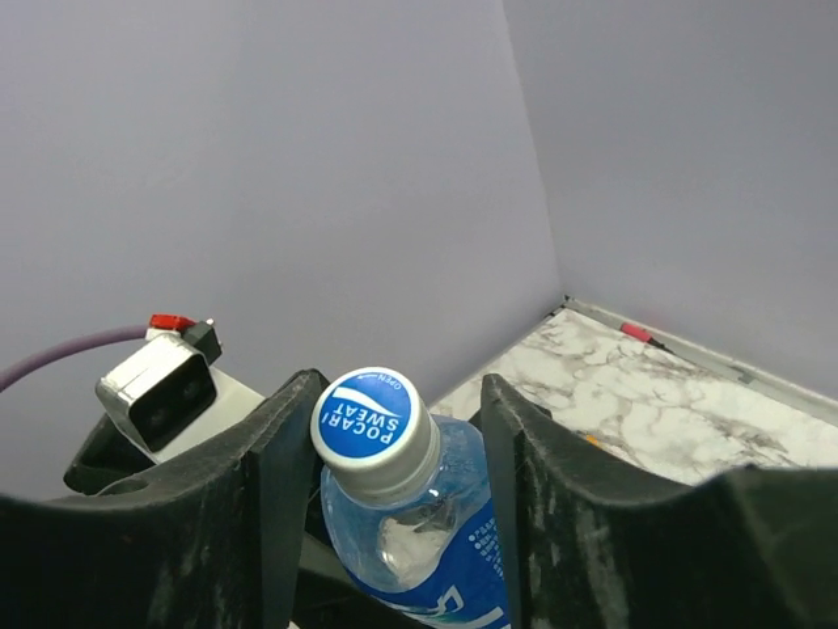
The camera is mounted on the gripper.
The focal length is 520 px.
Query: Along the viewing direction, how far away is the cap? Use centimeters.
Result: 12.2 centimeters
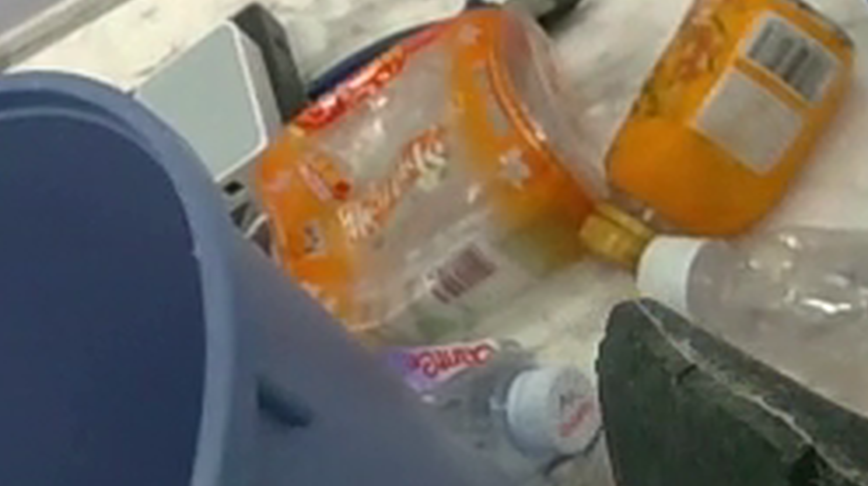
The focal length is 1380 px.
Query: Along the viewing direction, how far away is the orange bottle at column 743, row 89? Use centimeters.
Result: 49.1 centimeters
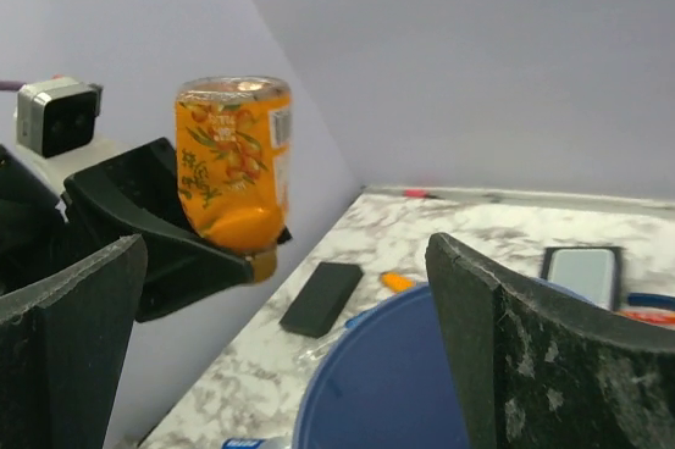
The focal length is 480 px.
Query: Along the viewing direction, how far away is the black rectangle at column 311, row 316? Use centimeters.
Result: 85.2 centimeters
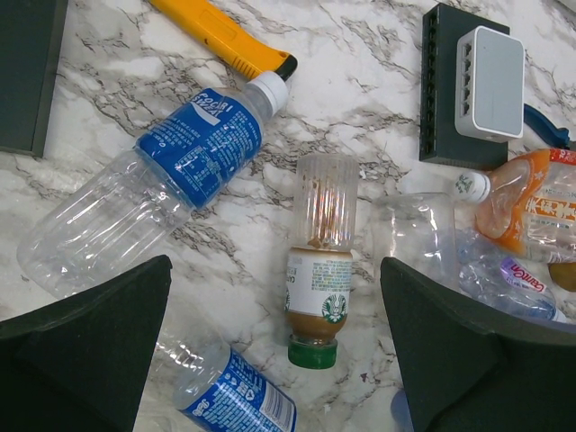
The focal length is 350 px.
Query: Along the viewing direction, how far away is the pliers? Use centimeters.
Result: 42.1 centimeters
